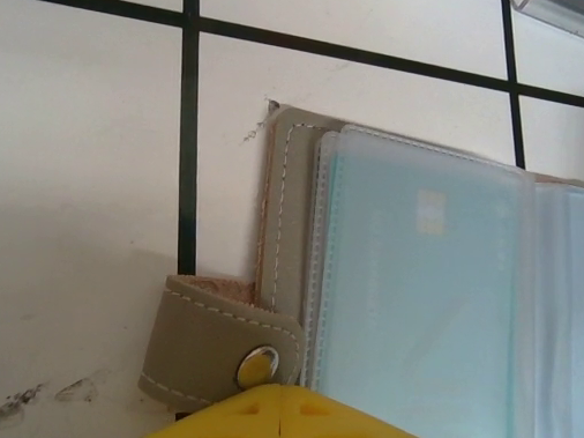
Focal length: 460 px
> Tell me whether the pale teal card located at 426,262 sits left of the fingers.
no
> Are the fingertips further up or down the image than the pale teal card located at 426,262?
The fingertips are further down in the image.
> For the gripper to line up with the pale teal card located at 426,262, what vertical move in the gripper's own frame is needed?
I'd say 0.019 metres up.
